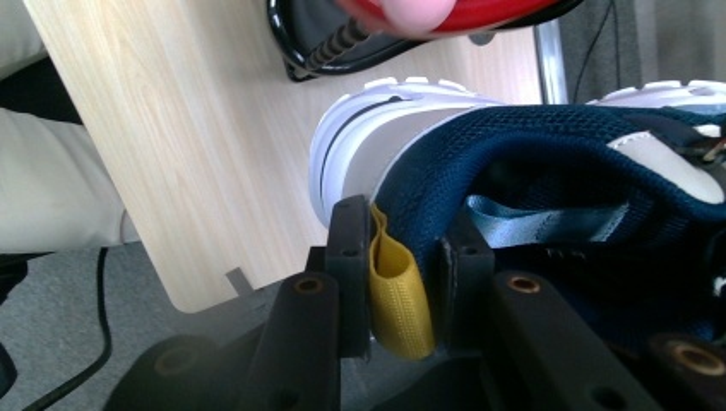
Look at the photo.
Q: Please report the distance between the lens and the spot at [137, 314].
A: The spot at [137, 314] lies at roughly 1121 millimetres from the camera.
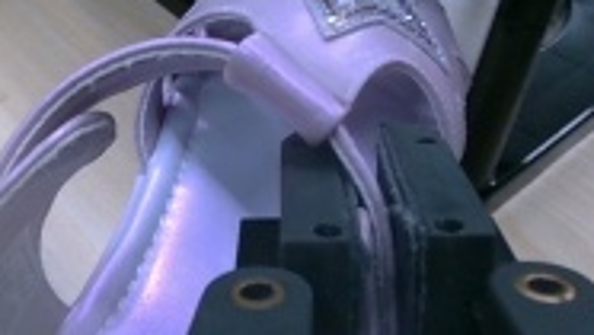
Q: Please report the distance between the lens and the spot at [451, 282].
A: The spot at [451, 282] lies at roughly 79 millimetres from the camera.
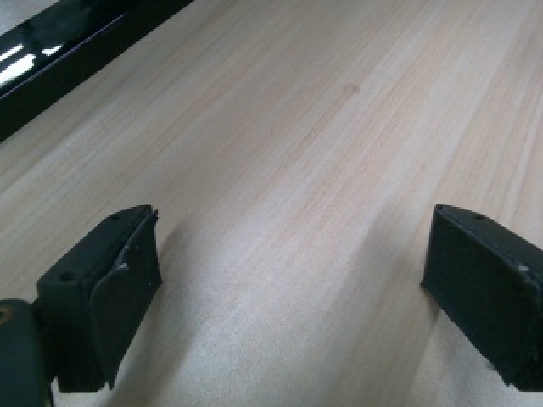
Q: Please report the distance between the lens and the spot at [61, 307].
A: The spot at [61, 307] lies at roughly 59 millimetres from the camera.
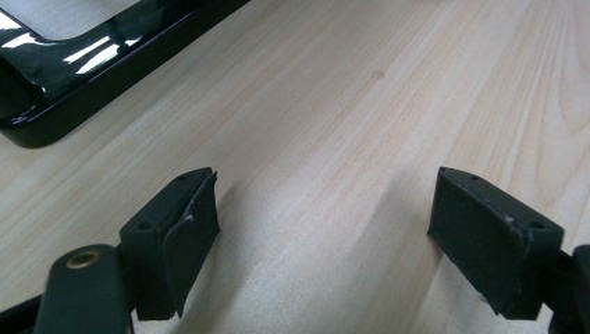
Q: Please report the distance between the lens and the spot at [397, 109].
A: The spot at [397, 109] lies at roughly 130 millimetres from the camera.
